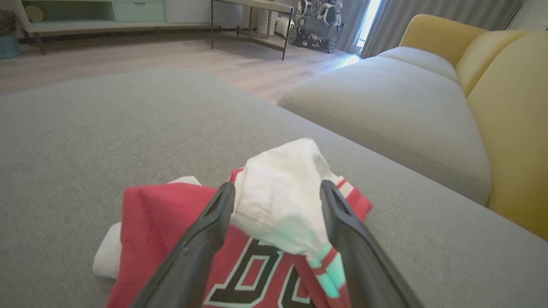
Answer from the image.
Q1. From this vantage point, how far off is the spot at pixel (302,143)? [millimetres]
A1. Approx. 193 mm.

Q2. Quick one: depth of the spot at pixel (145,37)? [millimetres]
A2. Approx. 1983 mm.

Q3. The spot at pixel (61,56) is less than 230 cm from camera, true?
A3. Yep.

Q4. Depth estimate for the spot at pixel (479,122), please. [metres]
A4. Approx. 0.735 m.

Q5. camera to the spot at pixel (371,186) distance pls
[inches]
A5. Approx. 10.1 in.

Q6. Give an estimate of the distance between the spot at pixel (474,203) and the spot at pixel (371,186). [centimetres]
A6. Approx. 16.1 cm.

